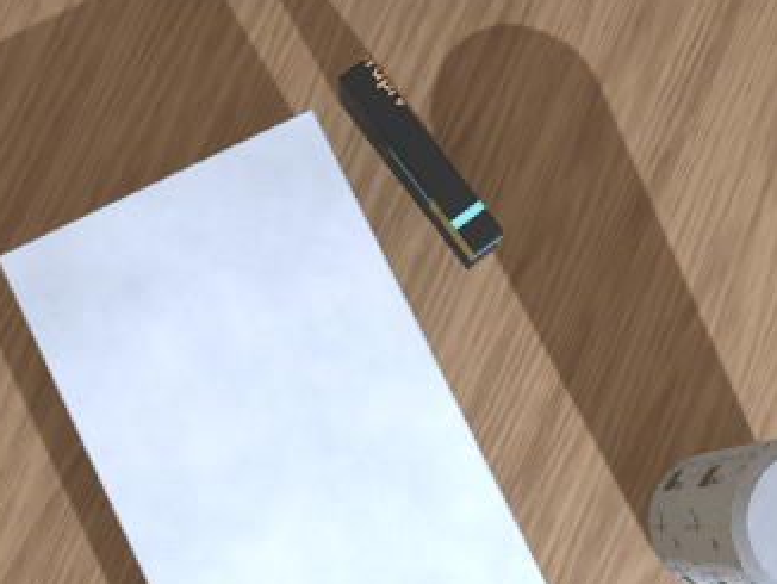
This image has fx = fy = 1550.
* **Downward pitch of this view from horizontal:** 81°
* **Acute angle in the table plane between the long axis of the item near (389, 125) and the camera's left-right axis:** 53°
